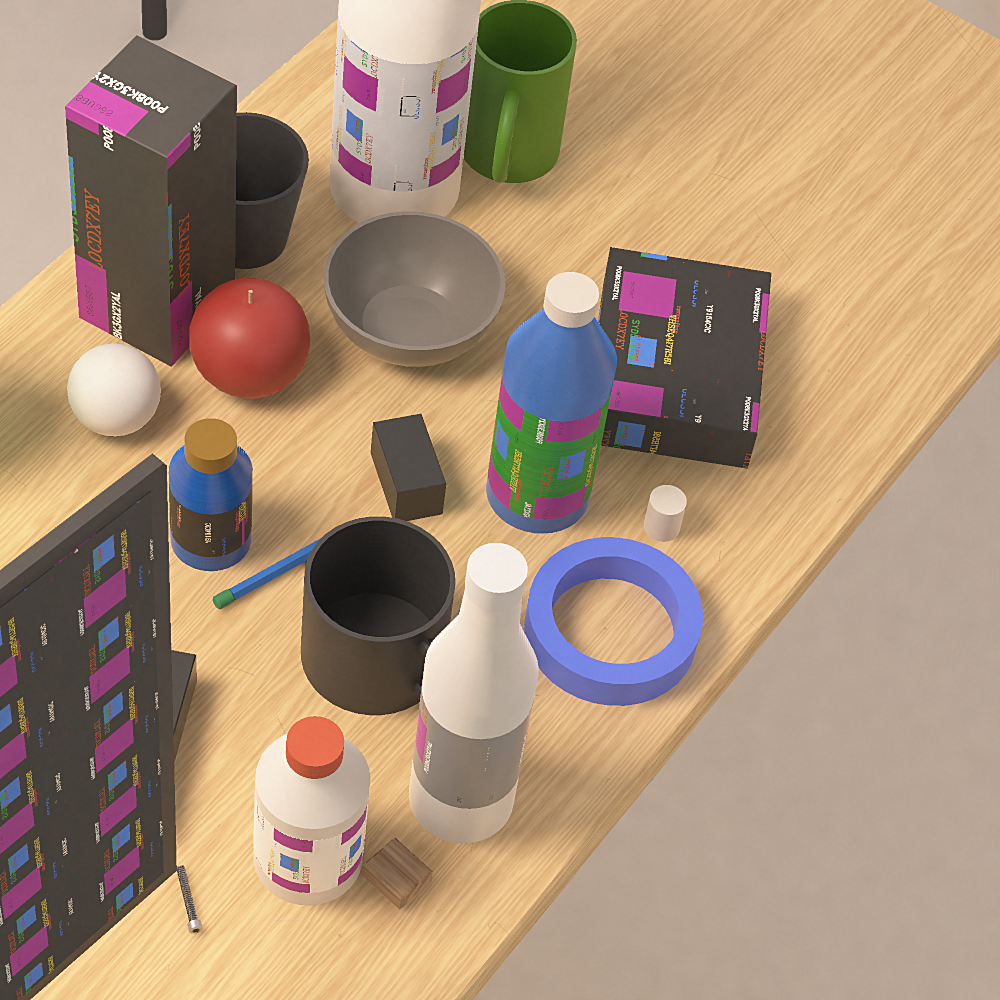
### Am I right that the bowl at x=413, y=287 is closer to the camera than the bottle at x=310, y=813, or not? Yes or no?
No.

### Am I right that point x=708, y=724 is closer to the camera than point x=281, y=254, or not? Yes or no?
No.

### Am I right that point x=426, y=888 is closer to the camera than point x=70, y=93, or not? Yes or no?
Yes.

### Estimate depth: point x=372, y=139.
Around 5.4 feet.

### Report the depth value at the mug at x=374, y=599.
Around 5.0 feet.

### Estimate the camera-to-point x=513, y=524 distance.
Around 5.2 feet.

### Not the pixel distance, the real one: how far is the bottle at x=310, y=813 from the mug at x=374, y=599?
Around 0.7 feet.

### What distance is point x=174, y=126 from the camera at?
Around 4.9 feet.

